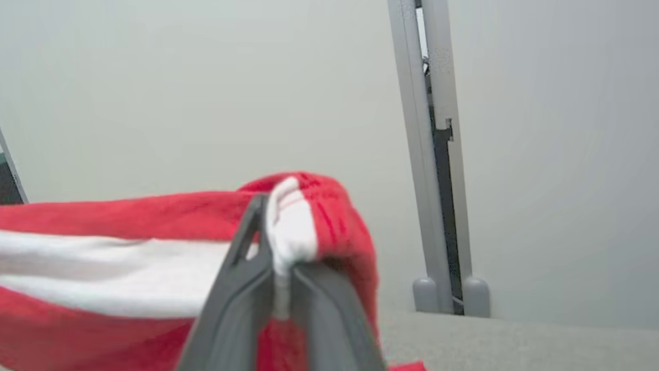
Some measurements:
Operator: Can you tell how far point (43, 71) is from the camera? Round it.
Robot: Approx. 0.84 m.
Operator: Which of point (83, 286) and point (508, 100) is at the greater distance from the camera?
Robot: Point (508, 100).
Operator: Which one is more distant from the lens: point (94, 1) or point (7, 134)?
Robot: Point (7, 134).
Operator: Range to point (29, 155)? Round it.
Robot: Approx. 0.95 m.
